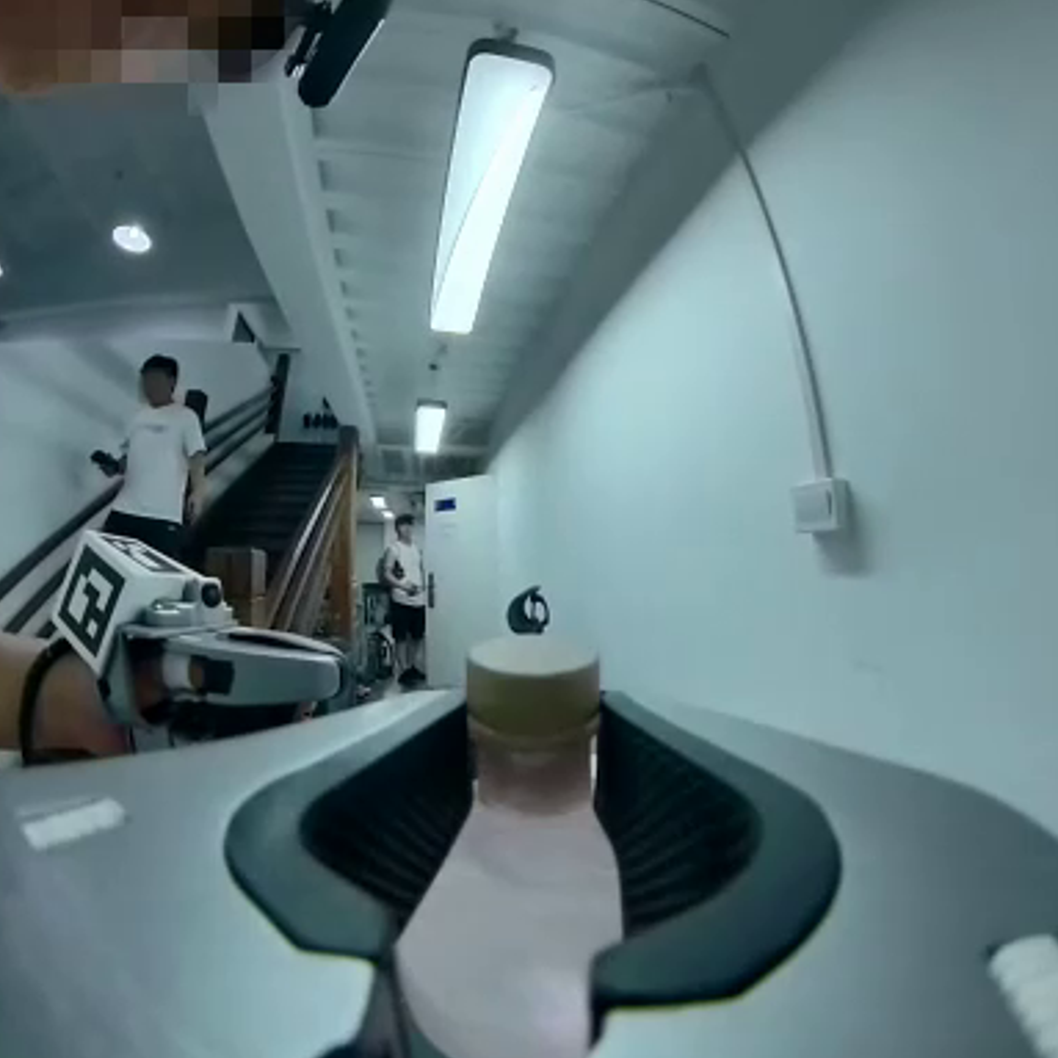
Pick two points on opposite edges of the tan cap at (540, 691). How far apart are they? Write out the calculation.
True size ≈ 3.0 cm
Edges: (468, 691), (598, 691)
Size in the image = 598 − 468 = 130 px
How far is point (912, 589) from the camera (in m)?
0.501
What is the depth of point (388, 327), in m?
2.366
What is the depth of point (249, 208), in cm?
109.7
